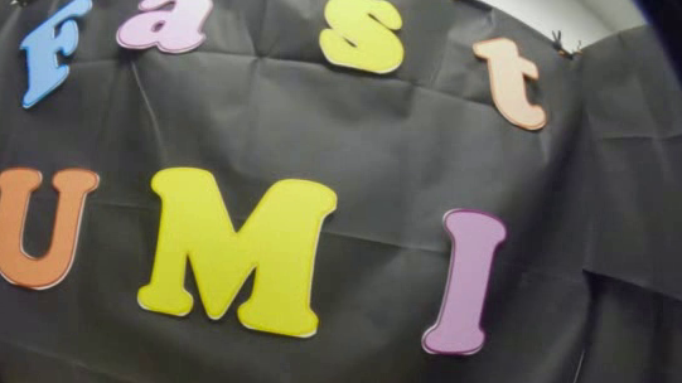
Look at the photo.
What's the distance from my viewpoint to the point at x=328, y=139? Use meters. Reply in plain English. I'd estimate 0.813 m.
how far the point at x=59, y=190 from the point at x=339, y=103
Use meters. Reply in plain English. My estimate is 0.622 m.
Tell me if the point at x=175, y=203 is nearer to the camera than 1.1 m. Yes
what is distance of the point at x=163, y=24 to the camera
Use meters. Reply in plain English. Looks like 0.865 m.
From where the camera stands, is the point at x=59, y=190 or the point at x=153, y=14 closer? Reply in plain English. That's the point at x=59, y=190.
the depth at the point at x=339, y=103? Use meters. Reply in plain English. It's about 0.840 m away.
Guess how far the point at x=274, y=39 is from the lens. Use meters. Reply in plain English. The point at x=274, y=39 sits about 0.867 m away.
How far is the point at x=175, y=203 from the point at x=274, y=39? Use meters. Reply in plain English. roughly 0.464 m
